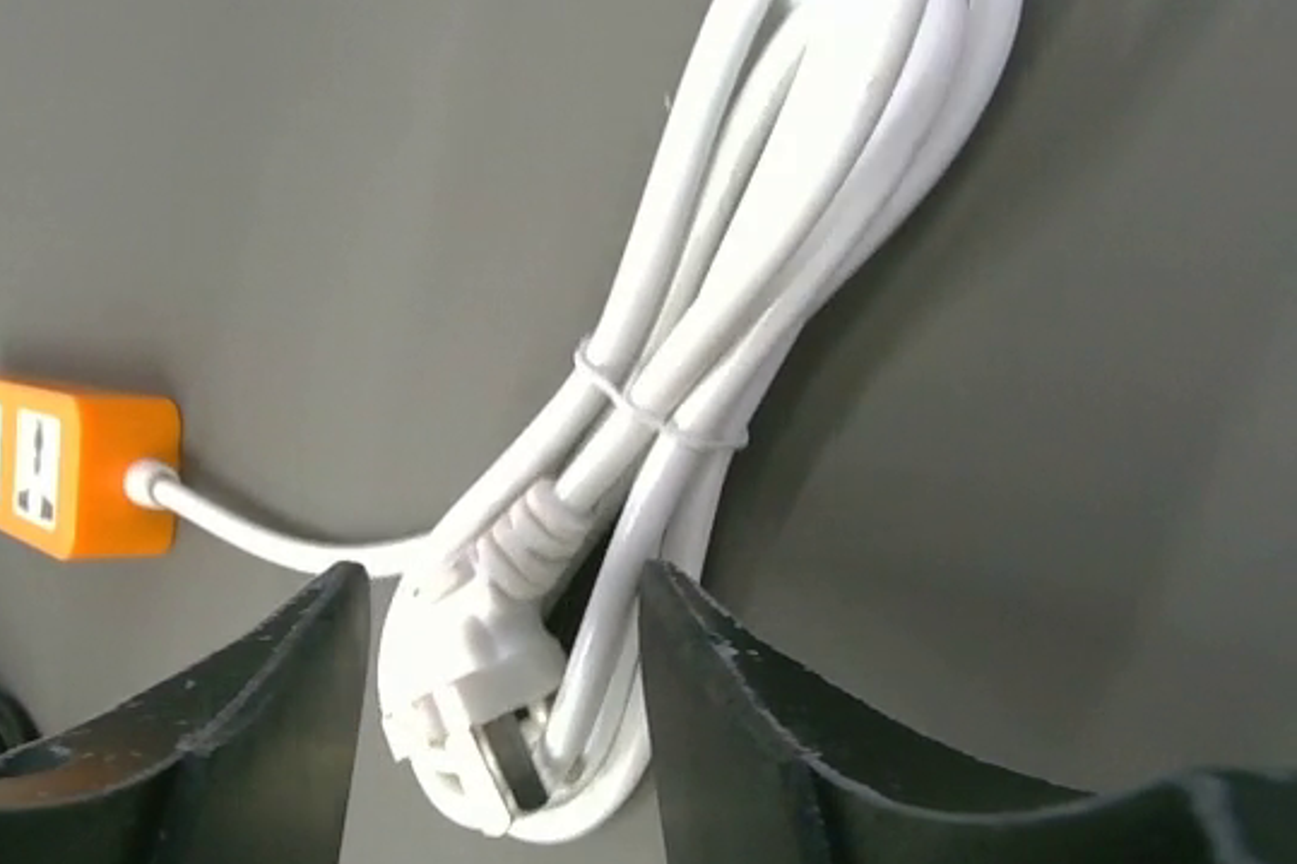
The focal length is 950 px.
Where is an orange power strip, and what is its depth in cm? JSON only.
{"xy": [27, 456], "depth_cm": 29.3}
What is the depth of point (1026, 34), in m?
0.129
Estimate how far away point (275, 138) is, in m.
0.255
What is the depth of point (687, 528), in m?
0.152
